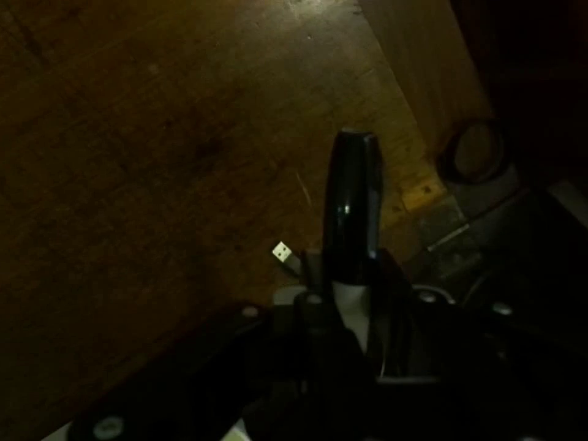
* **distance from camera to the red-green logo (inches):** can't see any red-green logo
* **farther from viewpoint the surface at (465, 214) vs the surface at (26, 51):** surface at (465, 214)
